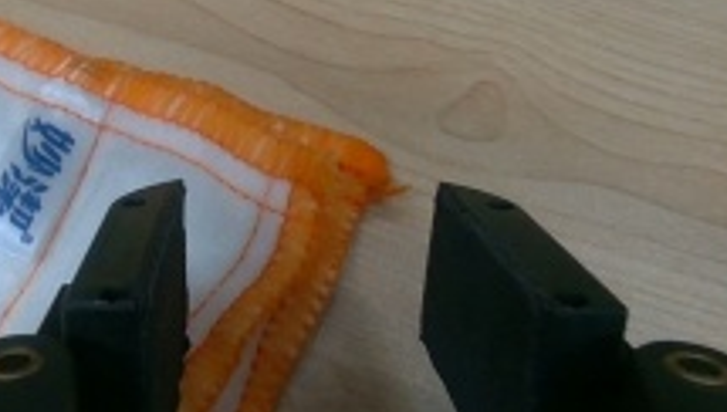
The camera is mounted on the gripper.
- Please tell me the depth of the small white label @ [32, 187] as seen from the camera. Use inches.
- About 4.7 in.
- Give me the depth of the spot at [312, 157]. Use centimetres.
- Close to 13.0 cm.
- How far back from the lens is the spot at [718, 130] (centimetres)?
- The spot at [718, 130] sits about 15.2 cm away.
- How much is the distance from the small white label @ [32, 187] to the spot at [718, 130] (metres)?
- They're about 0.127 m apart.
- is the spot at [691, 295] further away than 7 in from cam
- Nope.
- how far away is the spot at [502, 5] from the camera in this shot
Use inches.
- The depth is 6.2 in.
